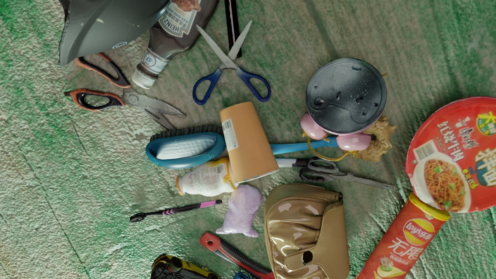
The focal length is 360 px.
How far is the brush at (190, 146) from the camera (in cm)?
61.0
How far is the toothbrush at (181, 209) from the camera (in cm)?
68.5
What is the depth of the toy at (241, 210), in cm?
66.1
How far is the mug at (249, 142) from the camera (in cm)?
59.0
